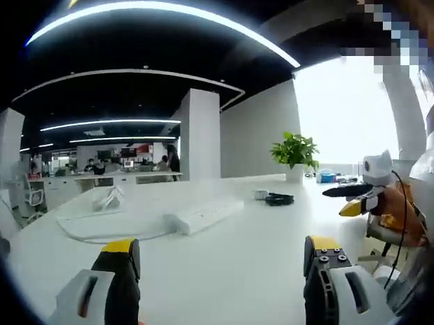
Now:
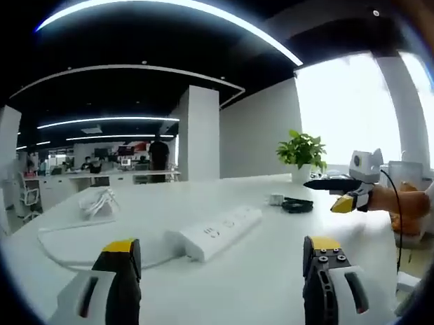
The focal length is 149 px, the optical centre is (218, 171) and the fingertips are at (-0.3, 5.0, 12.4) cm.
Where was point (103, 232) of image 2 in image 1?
[113, 219]
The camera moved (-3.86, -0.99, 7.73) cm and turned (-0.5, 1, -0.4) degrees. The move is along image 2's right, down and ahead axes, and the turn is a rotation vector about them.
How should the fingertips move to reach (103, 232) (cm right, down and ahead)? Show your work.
Match in image 1: (113, 219)
Lens distortion: too large to triangulate
Depth ~ 22.1 cm
Right of the camera ~ -24.1 cm
Down from the camera ~ 12.7 cm
Offset = (right, down, depth) - fingertips = (-24.1, 12.7, 22.1) - (-0.3, 5.0, 12.4) = (-23.8, 7.7, 9.7) cm
Would the fingertips close on that exact spot? no
